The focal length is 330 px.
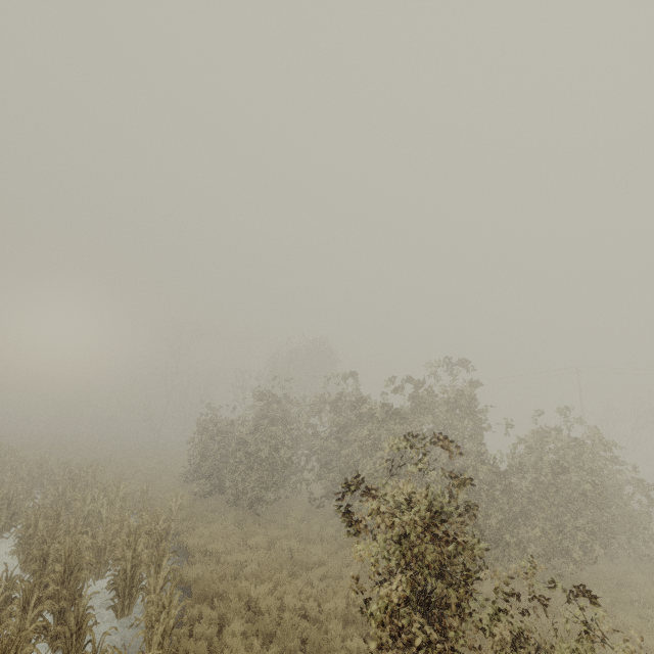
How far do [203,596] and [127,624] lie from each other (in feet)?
5.54

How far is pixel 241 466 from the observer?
50.6 ft

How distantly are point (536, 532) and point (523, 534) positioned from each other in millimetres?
891

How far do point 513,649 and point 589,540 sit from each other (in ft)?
31.1

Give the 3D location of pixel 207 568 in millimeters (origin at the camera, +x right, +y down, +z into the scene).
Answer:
(-3555, 7217, 9766)

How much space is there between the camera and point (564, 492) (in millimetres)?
11500

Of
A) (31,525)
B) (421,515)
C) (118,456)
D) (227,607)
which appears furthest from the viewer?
(118,456)

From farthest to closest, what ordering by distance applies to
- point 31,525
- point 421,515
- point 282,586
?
point 31,525
point 282,586
point 421,515

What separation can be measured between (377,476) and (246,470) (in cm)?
708

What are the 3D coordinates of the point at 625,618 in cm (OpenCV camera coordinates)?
(759, 741, 830)

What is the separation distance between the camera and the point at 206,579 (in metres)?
8.48

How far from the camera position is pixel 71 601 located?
6.87 metres

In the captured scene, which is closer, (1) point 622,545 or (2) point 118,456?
(1) point 622,545

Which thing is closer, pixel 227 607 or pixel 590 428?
pixel 227 607

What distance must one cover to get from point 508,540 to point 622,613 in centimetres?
279

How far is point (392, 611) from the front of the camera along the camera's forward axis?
462 centimetres

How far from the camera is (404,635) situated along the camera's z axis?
13.3 feet

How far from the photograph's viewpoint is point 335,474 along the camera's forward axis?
15.5m

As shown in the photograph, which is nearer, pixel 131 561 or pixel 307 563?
pixel 131 561
